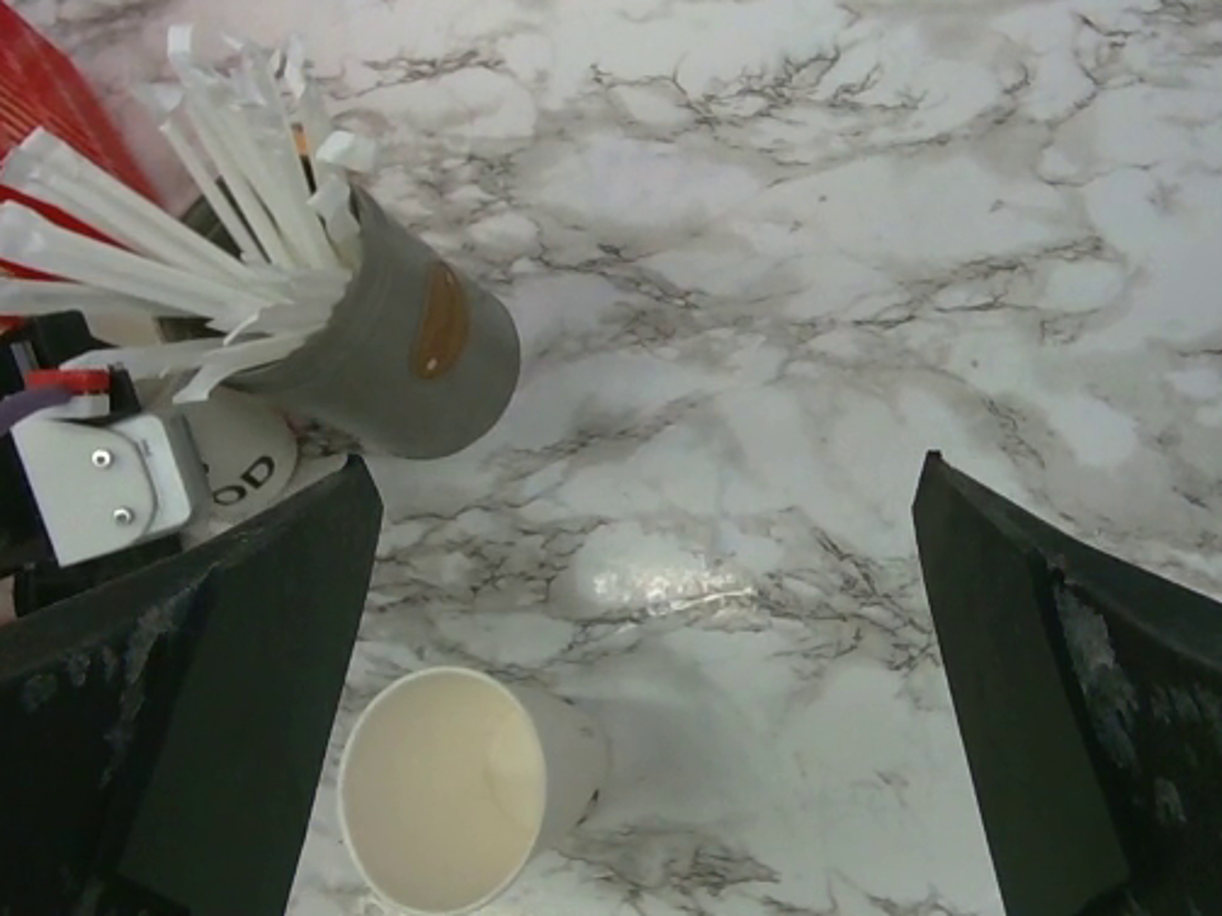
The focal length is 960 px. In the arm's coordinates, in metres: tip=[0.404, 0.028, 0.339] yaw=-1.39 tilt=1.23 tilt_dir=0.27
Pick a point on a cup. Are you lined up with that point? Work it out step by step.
Cup: at (467, 771)
Going straight down, the gripper lands at: (847, 638)
Gap right in the image ≈ -0.189 m
Gap up in the image ≈ -0.059 m
Image right, in the arm's axes = (cos(yaw), sin(yaw)) = (cos(-1.39), sin(-1.39)) = (0.180, -0.984)
Image up, in the arm's axes = (-sin(yaw), cos(yaw)) = (0.984, 0.180)
Move = gap right × image right + gap up × image up = -0.189 × (0.180, -0.984) + (-0.059) × (0.984, 0.180) = (-0.092, 0.175) m
New position = tip + move = (0.404, 0.028) + (-0.092, 0.175) = (0.312, 0.203) m
Length of the move = √((-0.092)² + 0.175²) = 0.198 m
Lined up (within 0.02 m)? 0.198 ≥ 0.02, so no
